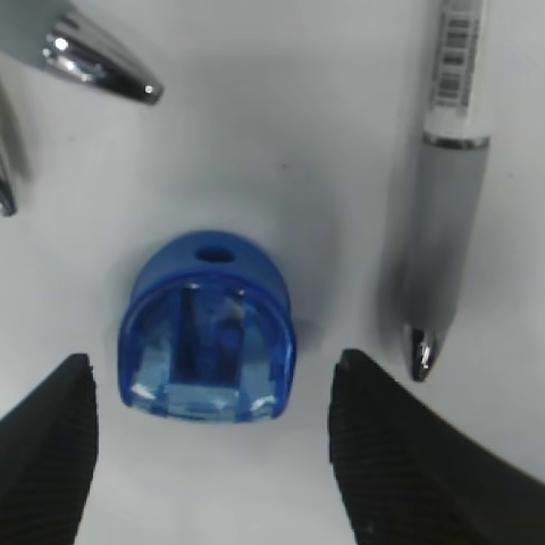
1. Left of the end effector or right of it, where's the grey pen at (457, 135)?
right
